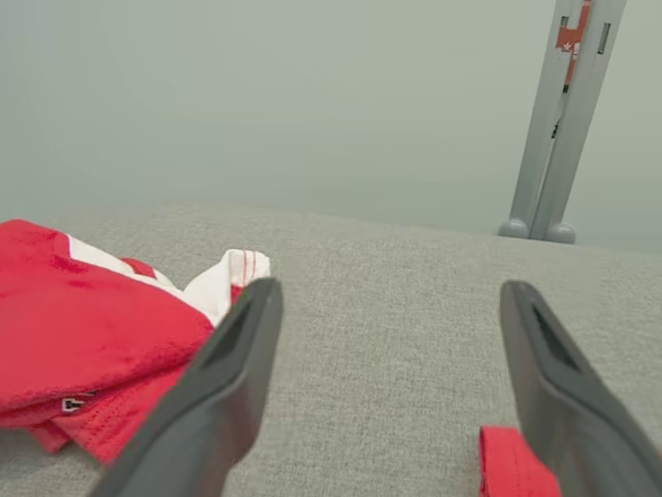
**Question:** Compared with the surface at column 390, row 65, is the surface at column 70, row 340 closer to the camera? Format: JSON
**Answer:** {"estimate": true}

**Question:** The surface at column 46, row 302 nearer to the lens than the surface at column 596, row 88? Format: JSON
**Answer:** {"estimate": true}

**Question:** Looking at this photo, what's the depth of the surface at column 395, row 194, in millimeters? Format: JSON
**Answer:** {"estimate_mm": 753}

**Question:** please estimate depth for the surface at column 266, row 194
Measure in millimeters. Format: JSON
**Answer:** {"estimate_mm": 776}

**Question:** how far between the surface at column 266, row 194 and the surface at column 395, row 194
Measure in millimeters. Format: JSON
**Answer:** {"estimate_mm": 179}

**Question:** what depth is the surface at column 658, row 117 at
Measure in millimeters. Format: JSON
**Answer:** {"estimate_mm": 658}

